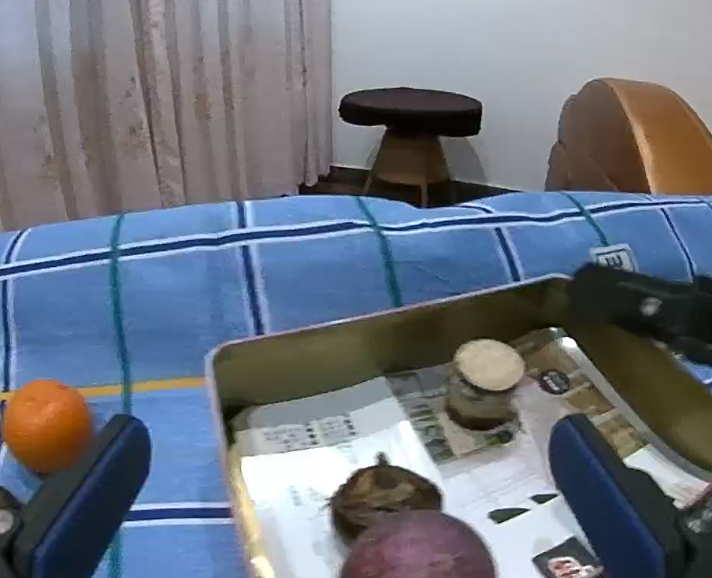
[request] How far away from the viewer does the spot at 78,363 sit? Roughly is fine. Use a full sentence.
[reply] The spot at 78,363 appears at a camera distance of 24 cm.
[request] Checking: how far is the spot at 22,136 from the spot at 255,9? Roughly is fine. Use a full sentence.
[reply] Between the spot at 22,136 and the spot at 255,9, the distance is 115 cm.
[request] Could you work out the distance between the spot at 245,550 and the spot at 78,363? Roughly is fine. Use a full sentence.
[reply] Going straight from the spot at 245,550 to the spot at 78,363 covers 17 cm.
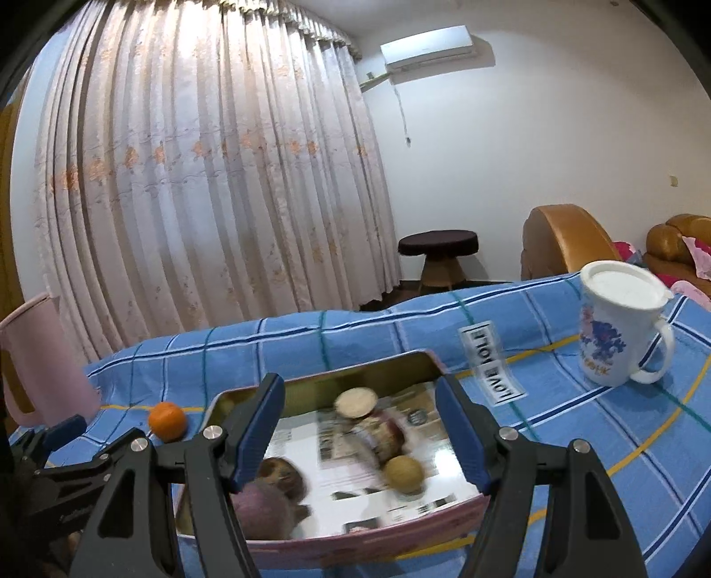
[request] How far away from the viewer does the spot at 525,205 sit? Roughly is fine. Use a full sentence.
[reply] The spot at 525,205 appears at a camera distance of 186 cm.
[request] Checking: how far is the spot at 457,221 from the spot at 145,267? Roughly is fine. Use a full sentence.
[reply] Between the spot at 457,221 and the spot at 145,267, the distance is 227 cm.
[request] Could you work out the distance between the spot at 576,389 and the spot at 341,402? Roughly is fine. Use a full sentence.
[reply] Going straight from the spot at 576,389 to the spot at 341,402 covers 22 cm.
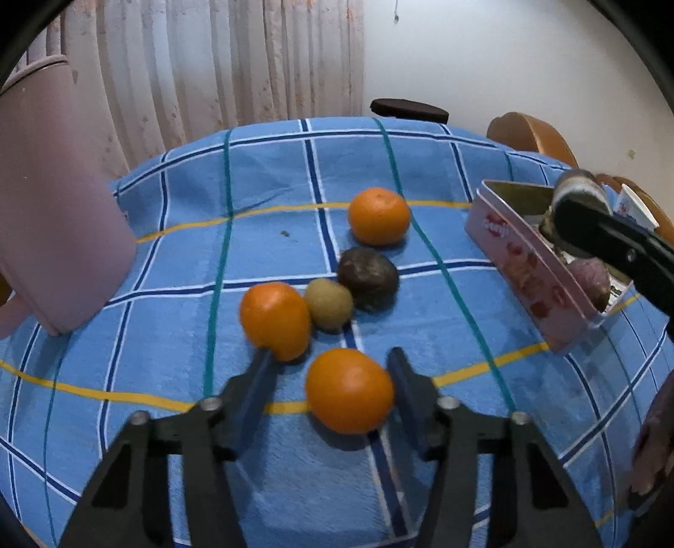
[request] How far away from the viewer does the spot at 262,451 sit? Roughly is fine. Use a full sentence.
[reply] The spot at 262,451 appears at a camera distance of 10 cm.
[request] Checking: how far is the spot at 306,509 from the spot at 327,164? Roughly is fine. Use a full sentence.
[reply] Between the spot at 306,509 and the spot at 327,164, the distance is 25 cm.
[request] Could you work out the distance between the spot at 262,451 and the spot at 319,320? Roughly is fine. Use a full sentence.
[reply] Going straight from the spot at 262,451 to the spot at 319,320 covers 7 cm.
